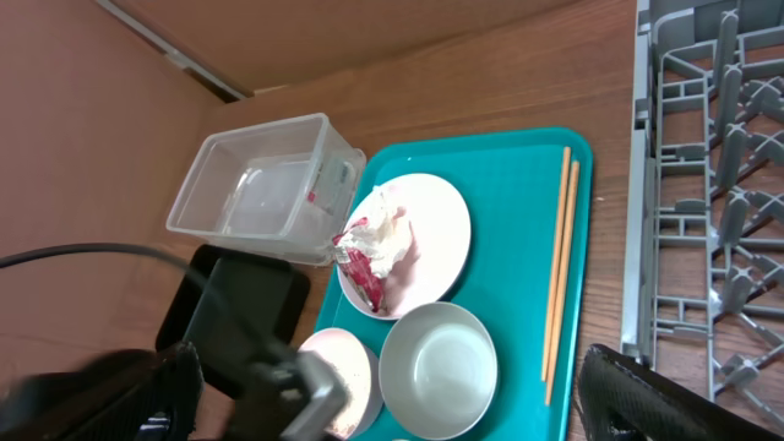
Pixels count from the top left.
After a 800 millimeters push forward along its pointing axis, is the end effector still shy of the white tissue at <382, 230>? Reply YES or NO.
NO.
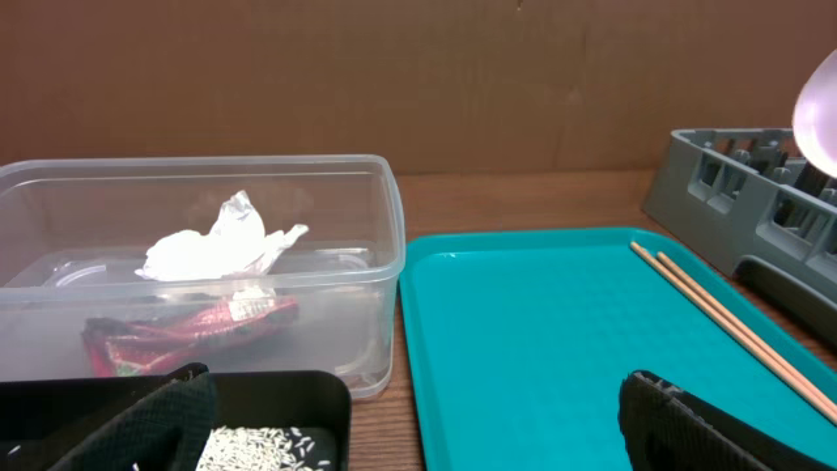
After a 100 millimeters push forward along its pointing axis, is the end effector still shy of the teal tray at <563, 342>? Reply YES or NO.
YES.
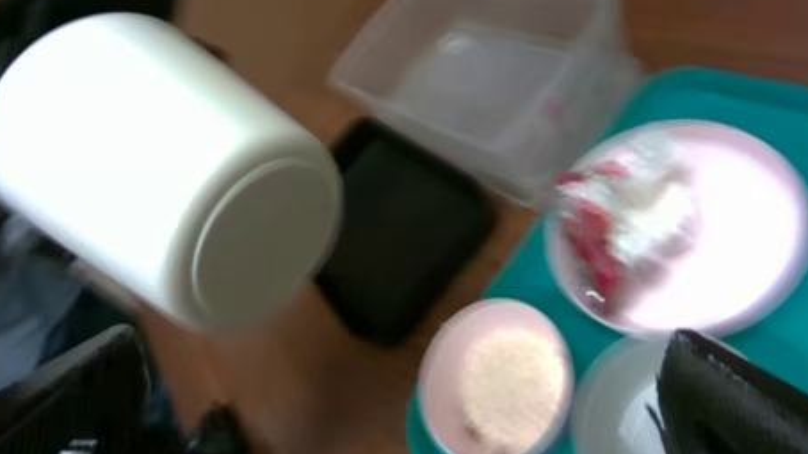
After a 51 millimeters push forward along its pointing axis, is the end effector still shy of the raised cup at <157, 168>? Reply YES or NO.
YES.
